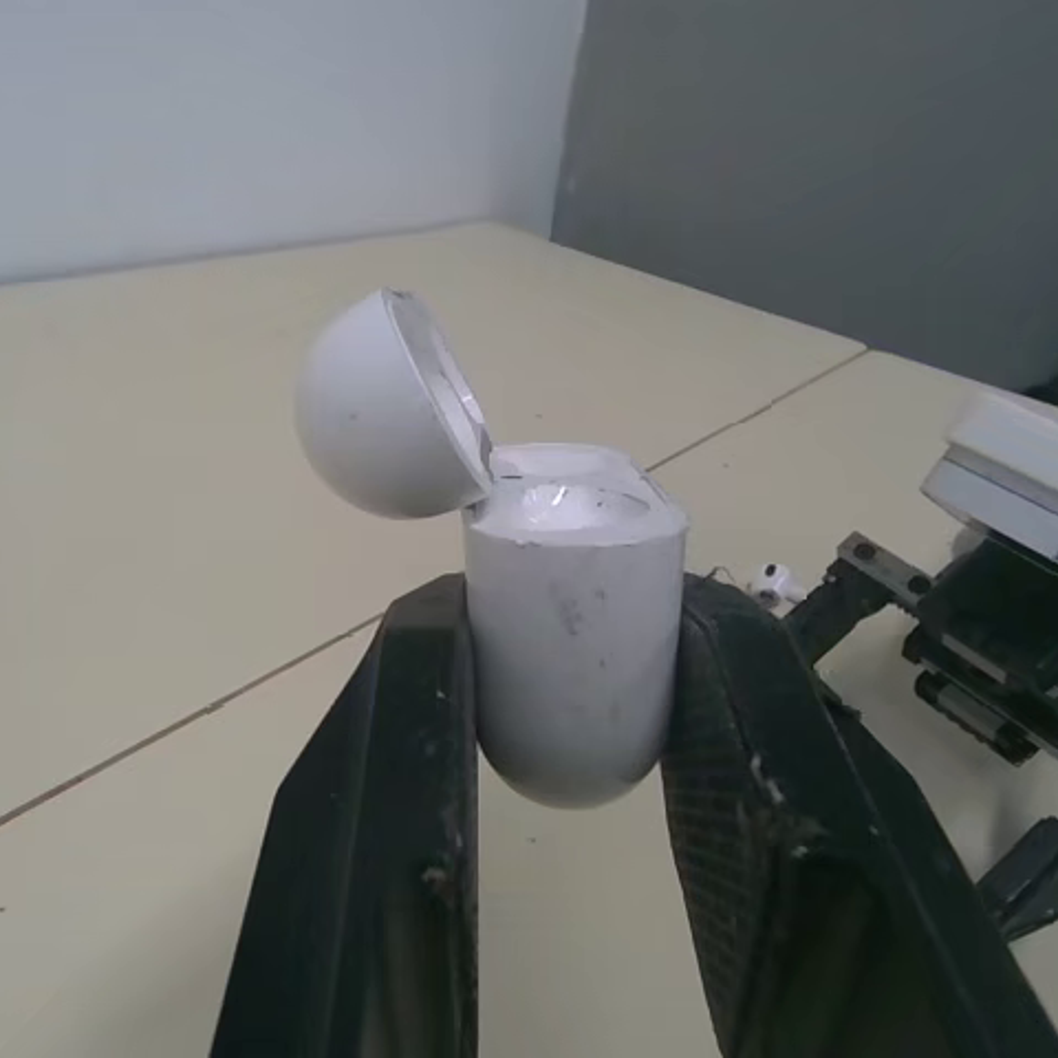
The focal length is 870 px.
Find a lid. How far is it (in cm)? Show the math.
Location: (393, 435)
Edges: (336, 317), (434, 514)
Apparent size = sqrt((434 - 336)^2 + (514 - 317)^2) = 220 px
Actual size: about 2.0 cm
Depth = focal length * actual size / apparent size = 870 * 2.0 / 220 = 7.9 cm
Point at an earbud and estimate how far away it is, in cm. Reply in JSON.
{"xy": [770, 585], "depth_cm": 33.0}
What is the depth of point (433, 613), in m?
0.081
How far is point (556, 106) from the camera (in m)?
0.864
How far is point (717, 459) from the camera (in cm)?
44.8
